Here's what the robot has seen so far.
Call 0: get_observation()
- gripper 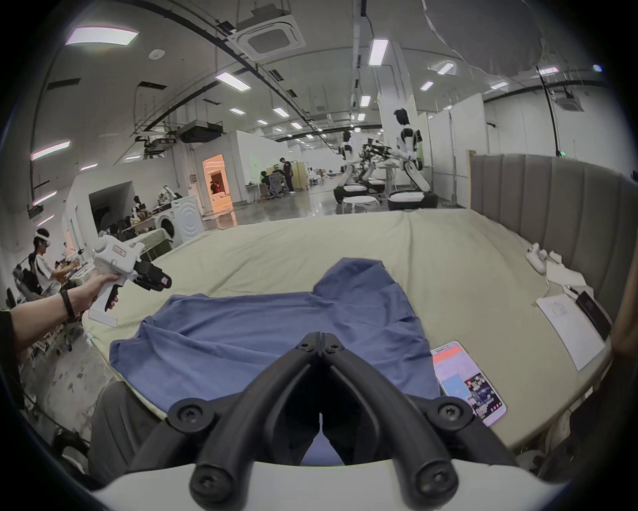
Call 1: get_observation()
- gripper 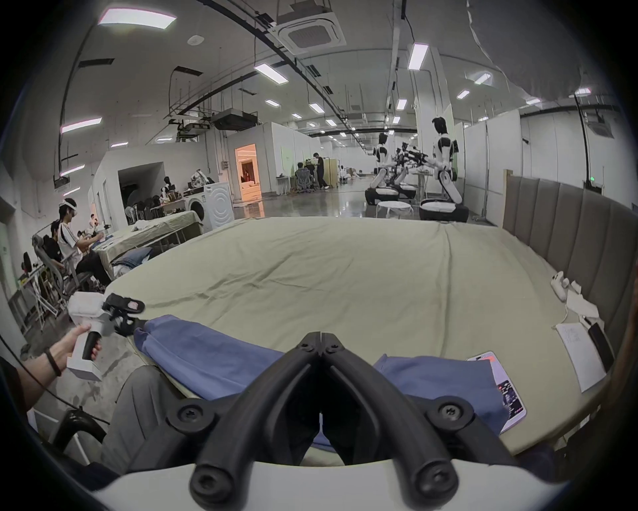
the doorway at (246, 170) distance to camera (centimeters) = 742
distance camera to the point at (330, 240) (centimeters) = 80
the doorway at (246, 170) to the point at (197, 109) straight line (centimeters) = 357
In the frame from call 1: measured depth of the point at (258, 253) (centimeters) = 73
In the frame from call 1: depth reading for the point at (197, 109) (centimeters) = 493
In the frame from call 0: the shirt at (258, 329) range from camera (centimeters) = 33
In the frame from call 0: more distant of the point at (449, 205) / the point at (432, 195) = point at (449, 205)
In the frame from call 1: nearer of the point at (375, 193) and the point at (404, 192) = point at (375, 193)
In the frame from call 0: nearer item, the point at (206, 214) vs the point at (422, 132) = point at (422, 132)
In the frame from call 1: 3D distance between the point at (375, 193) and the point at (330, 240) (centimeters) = 334
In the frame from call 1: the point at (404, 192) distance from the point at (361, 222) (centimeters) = 412
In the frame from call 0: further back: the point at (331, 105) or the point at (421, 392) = point at (331, 105)
